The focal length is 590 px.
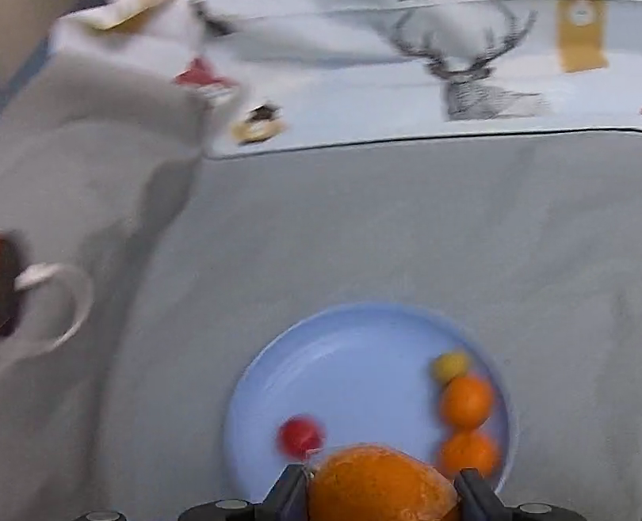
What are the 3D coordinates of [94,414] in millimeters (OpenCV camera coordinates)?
(-164, 105, 389)

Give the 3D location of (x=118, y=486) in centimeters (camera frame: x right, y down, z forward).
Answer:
(-14.9, 15.6, 38.2)

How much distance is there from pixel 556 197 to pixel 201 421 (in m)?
0.378

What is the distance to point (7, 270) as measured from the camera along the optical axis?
336 mm

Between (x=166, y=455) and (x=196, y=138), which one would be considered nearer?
(x=166, y=455)

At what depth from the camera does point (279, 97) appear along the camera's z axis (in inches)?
26.95

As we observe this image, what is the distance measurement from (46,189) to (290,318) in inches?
8.62

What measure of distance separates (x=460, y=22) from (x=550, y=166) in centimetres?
20.9

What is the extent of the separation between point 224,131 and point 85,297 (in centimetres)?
36.5

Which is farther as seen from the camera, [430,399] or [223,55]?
[223,55]

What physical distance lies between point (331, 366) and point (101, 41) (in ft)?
1.207

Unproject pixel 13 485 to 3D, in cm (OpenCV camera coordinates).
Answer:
(-18.1, 12.2, 28.8)

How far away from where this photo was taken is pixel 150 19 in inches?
21.72

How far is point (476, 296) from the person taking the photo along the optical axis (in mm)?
471

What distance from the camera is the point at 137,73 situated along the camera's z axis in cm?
46.6

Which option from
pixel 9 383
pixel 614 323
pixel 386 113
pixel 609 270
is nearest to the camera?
pixel 9 383

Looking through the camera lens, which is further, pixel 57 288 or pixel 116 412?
pixel 116 412

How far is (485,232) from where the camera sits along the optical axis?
20.23 inches

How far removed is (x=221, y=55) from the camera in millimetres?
656

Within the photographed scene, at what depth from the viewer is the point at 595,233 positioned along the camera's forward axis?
0.497 meters

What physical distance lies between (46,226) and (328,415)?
0.243 m

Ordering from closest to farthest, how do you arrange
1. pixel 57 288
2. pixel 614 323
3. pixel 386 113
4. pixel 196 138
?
pixel 57 288 < pixel 614 323 < pixel 196 138 < pixel 386 113

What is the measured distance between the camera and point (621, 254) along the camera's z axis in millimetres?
476
